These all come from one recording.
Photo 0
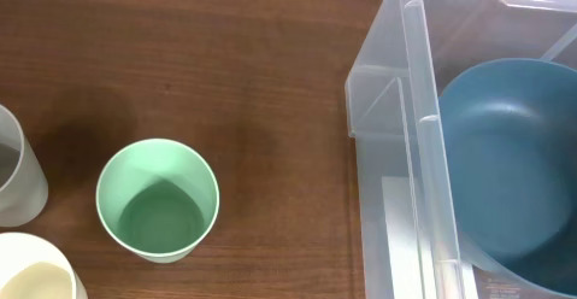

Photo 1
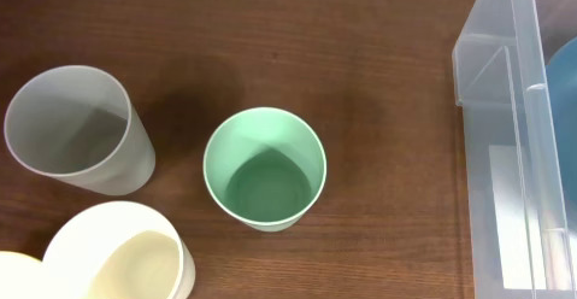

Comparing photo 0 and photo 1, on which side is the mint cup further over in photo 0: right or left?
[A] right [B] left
[B] left
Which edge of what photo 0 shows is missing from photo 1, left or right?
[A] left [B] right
[B] right
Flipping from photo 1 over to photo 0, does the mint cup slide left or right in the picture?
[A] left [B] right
[A] left
